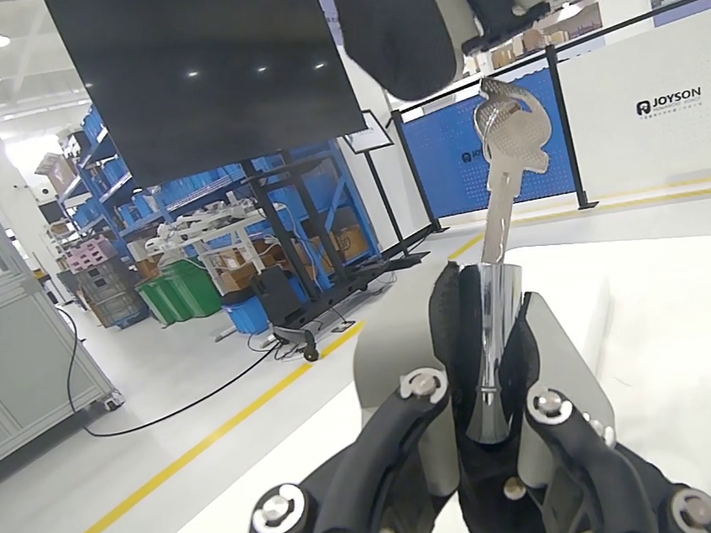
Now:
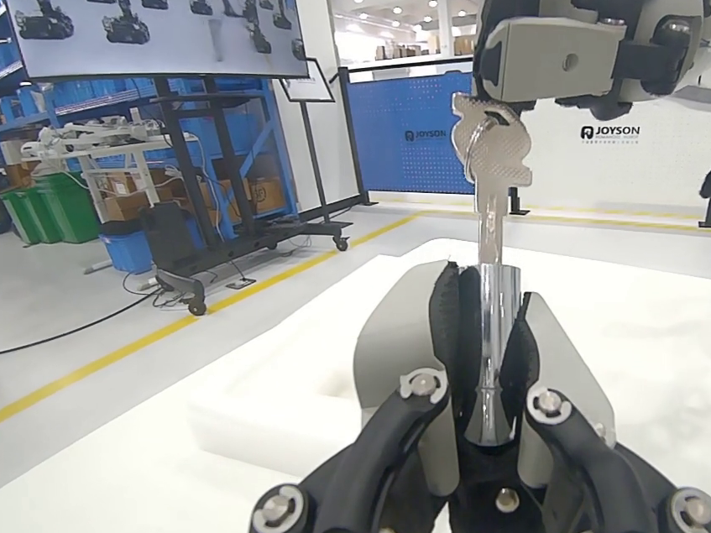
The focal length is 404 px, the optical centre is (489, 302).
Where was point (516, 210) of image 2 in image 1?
[585, 204]
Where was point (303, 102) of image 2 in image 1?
[366, 152]
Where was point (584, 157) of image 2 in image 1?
[646, 133]
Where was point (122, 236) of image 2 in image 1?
[240, 303]
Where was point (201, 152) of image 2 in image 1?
[290, 217]
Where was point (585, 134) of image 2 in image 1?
[642, 110]
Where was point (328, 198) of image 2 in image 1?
[404, 233]
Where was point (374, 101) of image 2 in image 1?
[428, 133]
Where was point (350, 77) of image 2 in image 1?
[403, 118]
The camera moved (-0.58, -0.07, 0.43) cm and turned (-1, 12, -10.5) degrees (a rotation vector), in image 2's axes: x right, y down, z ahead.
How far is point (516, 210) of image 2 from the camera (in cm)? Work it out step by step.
Match in image 1: (585, 204)
Lens distortion: small
Corrected for the turn = (585, 204) rotated by (1, -12, 10.5) degrees = (516, 211)
Parallax in y = 211 - 210 = 1 px, too small to triangulate
Estimated depth ≈ 326.2 cm
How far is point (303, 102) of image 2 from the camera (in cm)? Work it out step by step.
Match in image 1: (366, 152)
Lens distortion: small
Corrected for the turn = (366, 152) rotated by (1, -12, 10.5) degrees = (299, 101)
Parallax in x = 299 - 303 = -4 px, too small to triangulate
Estimated depth ≈ 268.1 cm
